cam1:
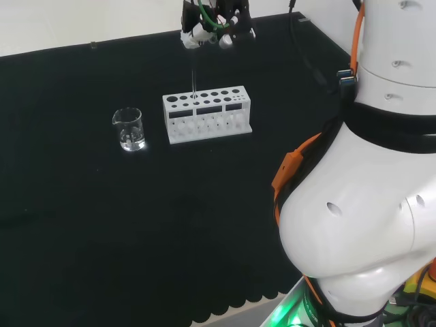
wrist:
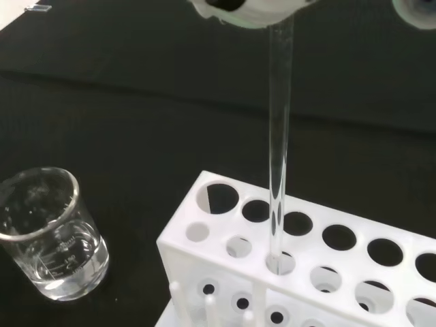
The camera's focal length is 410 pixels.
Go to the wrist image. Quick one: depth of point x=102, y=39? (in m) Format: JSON {"answer_m": 0.653}
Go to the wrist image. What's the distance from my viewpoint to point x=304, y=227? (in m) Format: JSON {"answer_m": 0.356}
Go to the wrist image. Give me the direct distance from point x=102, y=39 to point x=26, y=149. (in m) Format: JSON {"answer_m": 0.249}
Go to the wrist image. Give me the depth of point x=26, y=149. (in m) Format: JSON {"answer_m": 0.485}
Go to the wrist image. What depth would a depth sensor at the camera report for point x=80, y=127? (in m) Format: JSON {"answer_m": 0.506}
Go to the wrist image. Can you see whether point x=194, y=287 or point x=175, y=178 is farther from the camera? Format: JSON {"answer": "point x=175, y=178"}
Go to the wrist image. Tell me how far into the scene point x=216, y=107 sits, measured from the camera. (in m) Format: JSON {"answer_m": 0.515}
